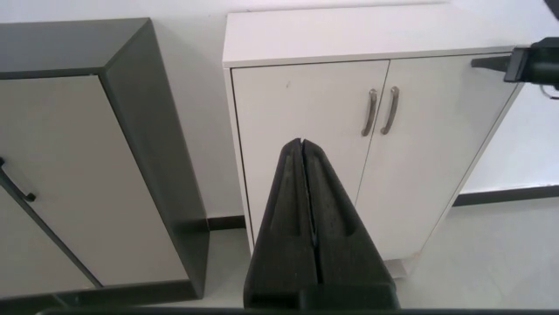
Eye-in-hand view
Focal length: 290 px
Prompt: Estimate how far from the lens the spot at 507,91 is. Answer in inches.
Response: 20.3 inches.

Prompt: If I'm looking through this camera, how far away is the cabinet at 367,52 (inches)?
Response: 17.6 inches.

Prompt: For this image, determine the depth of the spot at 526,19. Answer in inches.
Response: 28.4 inches.

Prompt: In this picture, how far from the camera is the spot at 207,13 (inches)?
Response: 24.5 inches.

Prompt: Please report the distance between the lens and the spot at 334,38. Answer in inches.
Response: 19.6 inches.

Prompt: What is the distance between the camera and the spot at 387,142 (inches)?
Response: 22.2 inches.

